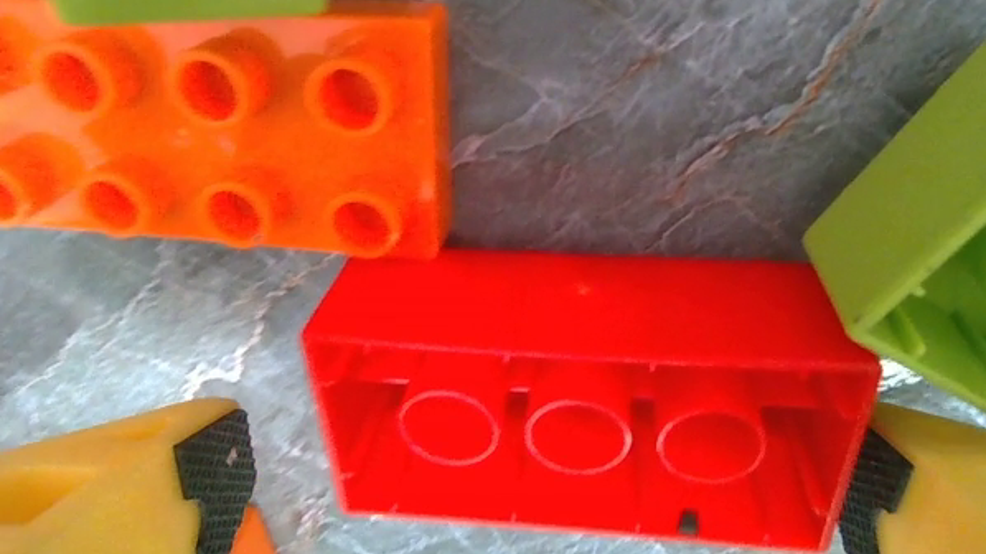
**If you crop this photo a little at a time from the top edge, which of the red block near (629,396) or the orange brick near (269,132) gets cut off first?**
The orange brick

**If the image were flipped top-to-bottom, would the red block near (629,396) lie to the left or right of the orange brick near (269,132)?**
Right

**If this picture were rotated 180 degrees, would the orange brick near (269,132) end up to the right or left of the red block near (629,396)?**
Right

